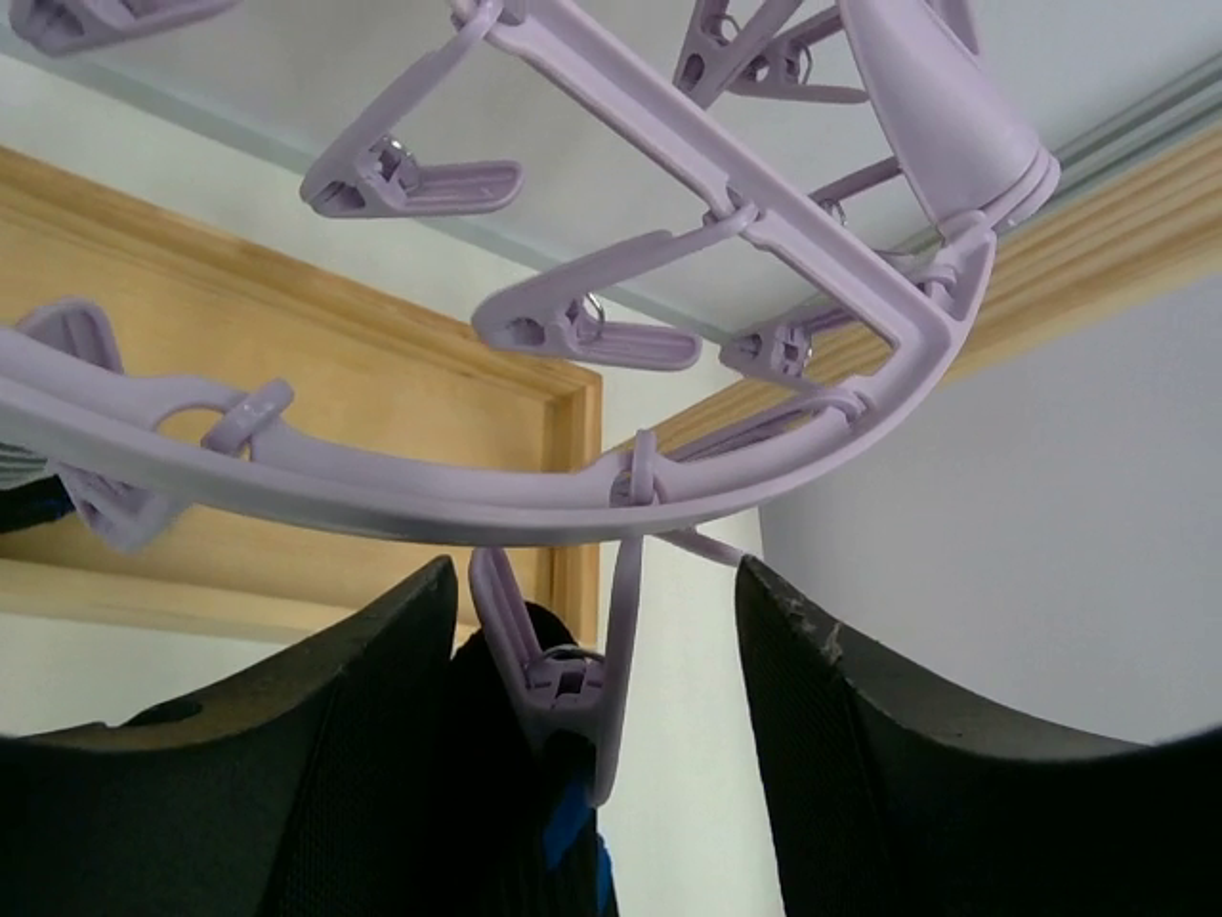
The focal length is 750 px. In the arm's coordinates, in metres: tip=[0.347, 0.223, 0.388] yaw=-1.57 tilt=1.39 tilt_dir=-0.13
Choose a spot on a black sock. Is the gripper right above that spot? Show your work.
Black sock: at (512, 805)
Going straight down, the gripper lands at: (592, 566)
Error right in the picture ≈ 0.000 m
Error up in the picture ≈ -0.043 m
Picture right, in the arm's axes = (cos(yaw), sin(yaw)) = (cos(-1.57), sin(-1.57)) = (0.001, -1.000)
Picture up, in the arm's axes = (-sin(yaw), cos(yaw)) = (1.000, 0.001)
Move = error right · picture right + error up · picture up = 0.000 · (0.001, -1.000) + (-0.043) · (1.000, 0.001) = (-0.043, 0.000) m
New position = tip + move = (0.347, 0.223) + (-0.043, 0.000) = (0.304, 0.223) m
Distance to move = √((-0.043)² + 0.000²) = 0.043 m
Lined up (within 0.02 m)? 0.043 ≥ 0.02, so no
